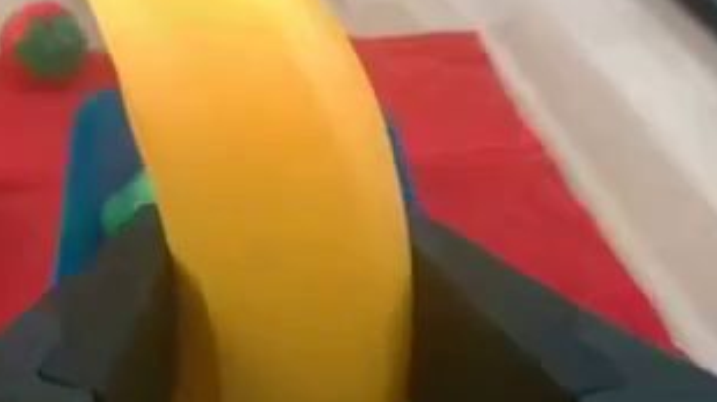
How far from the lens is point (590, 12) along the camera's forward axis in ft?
1.699

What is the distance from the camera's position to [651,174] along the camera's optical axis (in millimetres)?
417

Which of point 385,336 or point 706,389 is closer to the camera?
point 706,389

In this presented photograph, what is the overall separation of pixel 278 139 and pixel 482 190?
0.305 meters

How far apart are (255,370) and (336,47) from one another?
0.040m

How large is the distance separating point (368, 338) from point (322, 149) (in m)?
0.023

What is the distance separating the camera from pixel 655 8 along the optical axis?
21.10 inches

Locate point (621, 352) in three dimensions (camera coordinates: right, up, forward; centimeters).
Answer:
(2.2, -1.3, 7.3)

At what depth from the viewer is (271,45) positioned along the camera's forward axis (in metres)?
0.085

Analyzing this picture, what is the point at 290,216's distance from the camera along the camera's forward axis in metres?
0.086

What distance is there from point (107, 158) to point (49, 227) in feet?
0.168

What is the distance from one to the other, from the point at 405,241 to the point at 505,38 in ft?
1.339

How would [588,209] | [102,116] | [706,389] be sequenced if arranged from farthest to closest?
[588,209] > [102,116] > [706,389]

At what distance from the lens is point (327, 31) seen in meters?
0.091

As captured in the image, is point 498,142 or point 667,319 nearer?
point 667,319

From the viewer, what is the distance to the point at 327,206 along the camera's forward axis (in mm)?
87

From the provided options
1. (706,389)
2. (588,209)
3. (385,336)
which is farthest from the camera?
(588,209)

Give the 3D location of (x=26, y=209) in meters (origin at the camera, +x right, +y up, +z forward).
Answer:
(-0.150, -0.005, 0.319)

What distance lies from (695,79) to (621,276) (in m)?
0.180

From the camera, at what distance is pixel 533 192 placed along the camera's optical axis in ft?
1.273

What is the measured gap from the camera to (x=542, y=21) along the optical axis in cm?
49.9

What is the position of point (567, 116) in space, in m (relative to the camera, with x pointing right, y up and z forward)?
(0.111, 0.048, 0.437)

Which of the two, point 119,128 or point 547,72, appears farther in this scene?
point 547,72
